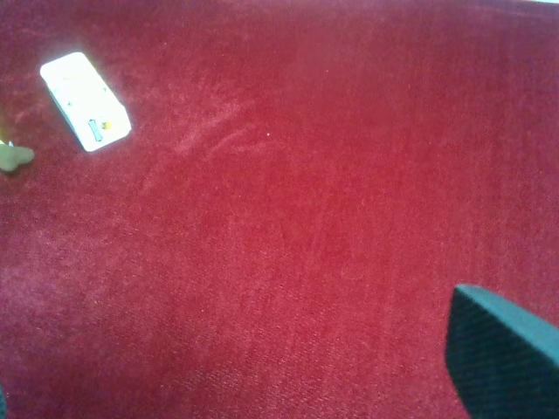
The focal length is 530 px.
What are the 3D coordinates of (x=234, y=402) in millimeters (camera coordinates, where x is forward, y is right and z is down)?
(322, -30, 109)

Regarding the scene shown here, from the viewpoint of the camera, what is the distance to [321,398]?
32.3 cm

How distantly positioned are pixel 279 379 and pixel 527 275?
0.184 metres

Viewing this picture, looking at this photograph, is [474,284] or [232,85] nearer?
[474,284]

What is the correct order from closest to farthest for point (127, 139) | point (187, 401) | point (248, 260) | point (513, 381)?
point (513, 381) < point (187, 401) < point (248, 260) < point (127, 139)

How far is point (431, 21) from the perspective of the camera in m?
0.522

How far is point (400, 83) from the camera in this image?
0.474m

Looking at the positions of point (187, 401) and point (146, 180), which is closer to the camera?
point (187, 401)

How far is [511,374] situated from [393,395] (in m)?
0.256

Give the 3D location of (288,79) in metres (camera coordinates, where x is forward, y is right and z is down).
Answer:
(0.476, 0.003, -0.124)

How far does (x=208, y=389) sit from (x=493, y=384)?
0.263m

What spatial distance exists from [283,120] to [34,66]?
234 mm

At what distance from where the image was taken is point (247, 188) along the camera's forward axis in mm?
409

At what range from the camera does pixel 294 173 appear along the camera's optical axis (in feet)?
1.369

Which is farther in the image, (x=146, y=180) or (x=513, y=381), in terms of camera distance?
(x=146, y=180)

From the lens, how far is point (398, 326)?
0.349m

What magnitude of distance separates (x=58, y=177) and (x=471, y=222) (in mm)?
313

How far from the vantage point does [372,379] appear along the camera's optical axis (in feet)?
1.082

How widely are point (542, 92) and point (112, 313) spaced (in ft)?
1.302

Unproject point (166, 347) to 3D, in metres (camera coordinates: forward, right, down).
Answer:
(0.341, -0.075, 0.081)

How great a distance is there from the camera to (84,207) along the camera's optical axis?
40.0 cm

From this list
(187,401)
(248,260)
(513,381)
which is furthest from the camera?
(248,260)

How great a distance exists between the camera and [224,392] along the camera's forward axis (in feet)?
1.068
